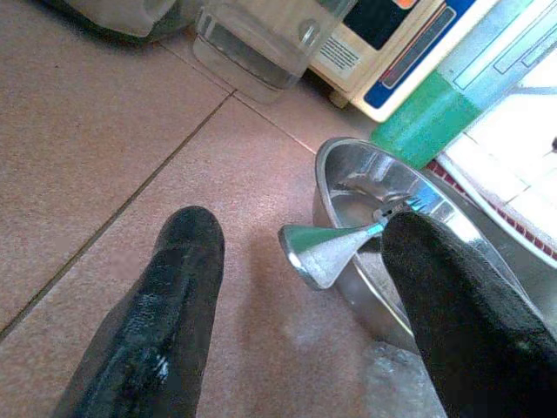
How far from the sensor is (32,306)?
9.4cm

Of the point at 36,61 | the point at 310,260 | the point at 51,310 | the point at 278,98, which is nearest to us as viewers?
the point at 51,310

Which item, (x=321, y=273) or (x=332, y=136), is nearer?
(x=321, y=273)

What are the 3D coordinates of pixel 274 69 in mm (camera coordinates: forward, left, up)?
(252, 5, 101)

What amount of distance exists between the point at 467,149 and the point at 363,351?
0.447 m

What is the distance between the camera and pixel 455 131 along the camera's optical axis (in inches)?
12.11

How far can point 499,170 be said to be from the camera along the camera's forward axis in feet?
1.681

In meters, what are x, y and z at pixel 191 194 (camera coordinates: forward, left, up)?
(0.154, 0.040, 0.006)

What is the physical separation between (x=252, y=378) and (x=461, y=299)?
7.7 cm

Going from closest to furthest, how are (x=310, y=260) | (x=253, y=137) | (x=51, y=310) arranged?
(x=51, y=310)
(x=310, y=260)
(x=253, y=137)

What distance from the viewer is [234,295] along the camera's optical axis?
133mm

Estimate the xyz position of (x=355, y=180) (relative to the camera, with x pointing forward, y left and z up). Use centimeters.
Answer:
(24.0, -5.1, 2.0)

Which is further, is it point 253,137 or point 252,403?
point 253,137

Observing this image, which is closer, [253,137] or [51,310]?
[51,310]

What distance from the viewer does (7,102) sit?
0.420ft

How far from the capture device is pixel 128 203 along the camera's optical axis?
0.436ft

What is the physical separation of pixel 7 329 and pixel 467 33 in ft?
1.056

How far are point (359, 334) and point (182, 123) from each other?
0.136 m

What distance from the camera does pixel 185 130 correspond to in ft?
0.593

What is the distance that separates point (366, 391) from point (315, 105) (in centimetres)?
23.2

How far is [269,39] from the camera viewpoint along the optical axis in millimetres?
242

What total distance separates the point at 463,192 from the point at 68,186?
0.454 meters

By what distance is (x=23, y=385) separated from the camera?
0.273 ft
